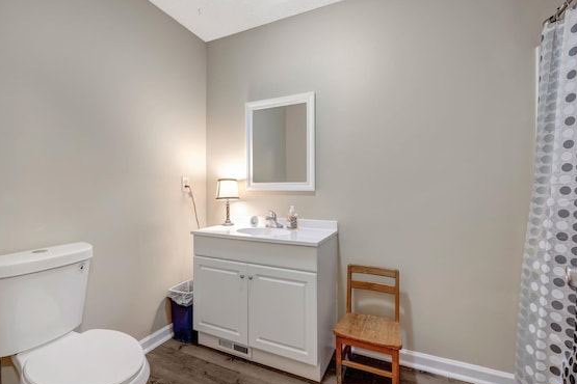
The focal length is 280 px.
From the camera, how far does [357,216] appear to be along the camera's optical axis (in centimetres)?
194

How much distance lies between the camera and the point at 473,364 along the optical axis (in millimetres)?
1689

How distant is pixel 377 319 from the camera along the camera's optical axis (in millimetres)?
1755

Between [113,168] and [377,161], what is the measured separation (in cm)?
171

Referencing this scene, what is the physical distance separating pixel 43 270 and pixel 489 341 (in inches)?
92.9

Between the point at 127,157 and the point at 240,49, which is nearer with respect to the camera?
the point at 127,157

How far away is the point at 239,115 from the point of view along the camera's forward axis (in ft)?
7.64

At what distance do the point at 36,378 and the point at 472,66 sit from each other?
2.54 metres

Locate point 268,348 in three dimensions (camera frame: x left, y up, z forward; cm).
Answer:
(13, -97, 174)

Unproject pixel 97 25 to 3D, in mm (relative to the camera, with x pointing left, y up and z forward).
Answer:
(1153, 1005, 1605)

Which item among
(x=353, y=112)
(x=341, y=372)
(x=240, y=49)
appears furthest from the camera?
(x=240, y=49)

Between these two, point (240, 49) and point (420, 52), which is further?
point (240, 49)

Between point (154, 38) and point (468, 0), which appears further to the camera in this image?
point (154, 38)

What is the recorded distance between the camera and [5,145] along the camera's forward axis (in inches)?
48.9

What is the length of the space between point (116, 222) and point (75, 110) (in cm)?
70

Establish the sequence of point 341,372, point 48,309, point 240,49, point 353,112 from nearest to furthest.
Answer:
1. point 48,309
2. point 341,372
3. point 353,112
4. point 240,49

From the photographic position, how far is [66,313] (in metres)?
1.32

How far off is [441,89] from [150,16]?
2.04 m

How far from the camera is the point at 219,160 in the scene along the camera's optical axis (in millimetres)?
2423

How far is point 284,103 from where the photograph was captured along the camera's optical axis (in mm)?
2117

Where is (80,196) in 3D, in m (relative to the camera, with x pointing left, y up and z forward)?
(1.19, -0.03, 1.54)

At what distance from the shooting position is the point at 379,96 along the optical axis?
185 centimetres

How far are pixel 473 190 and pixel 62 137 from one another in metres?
2.34
